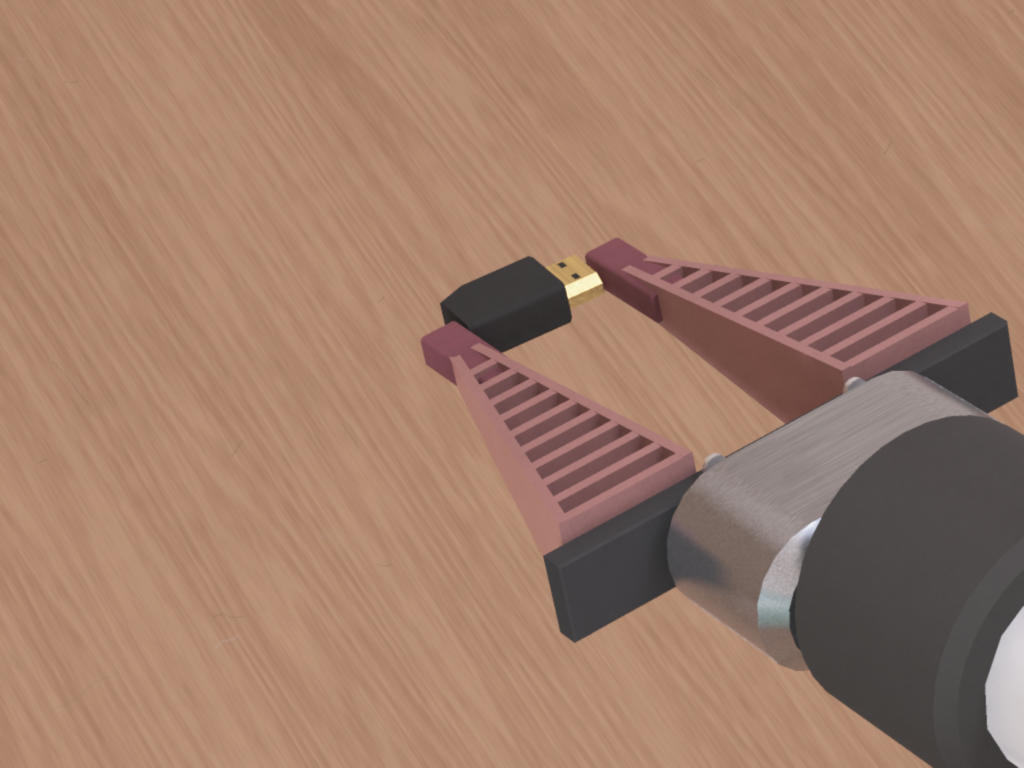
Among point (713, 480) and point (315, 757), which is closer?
point (713, 480)

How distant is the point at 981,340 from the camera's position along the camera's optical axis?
0.826m

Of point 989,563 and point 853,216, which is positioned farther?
point 853,216

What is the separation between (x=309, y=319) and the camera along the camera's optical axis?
133.4 cm

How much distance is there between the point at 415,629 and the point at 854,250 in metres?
0.197

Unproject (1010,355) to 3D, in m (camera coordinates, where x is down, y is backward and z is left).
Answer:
(-0.006, -0.832, -0.099)

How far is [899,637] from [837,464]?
0.176 ft

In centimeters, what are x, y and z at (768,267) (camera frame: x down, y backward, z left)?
(-3.7, -133.2, -8.2)

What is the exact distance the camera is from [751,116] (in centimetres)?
137.3

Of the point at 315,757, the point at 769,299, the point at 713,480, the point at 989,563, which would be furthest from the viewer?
the point at 315,757

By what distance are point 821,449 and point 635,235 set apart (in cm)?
55.7

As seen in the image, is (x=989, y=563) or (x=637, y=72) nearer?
(x=989, y=563)

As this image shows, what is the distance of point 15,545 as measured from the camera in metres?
1.288

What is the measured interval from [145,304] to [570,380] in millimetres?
143

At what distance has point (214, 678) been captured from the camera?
125.0 cm

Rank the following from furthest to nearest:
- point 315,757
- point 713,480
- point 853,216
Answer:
point 853,216 → point 315,757 → point 713,480

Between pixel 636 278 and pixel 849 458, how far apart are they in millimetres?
105

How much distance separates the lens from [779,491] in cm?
78.2

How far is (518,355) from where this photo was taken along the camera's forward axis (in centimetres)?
131.8

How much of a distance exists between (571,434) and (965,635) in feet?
0.398

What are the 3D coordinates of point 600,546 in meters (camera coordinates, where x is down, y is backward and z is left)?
(0.031, -0.791, -0.017)

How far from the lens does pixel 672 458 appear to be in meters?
0.803

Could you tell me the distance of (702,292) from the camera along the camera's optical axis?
86.4 centimetres
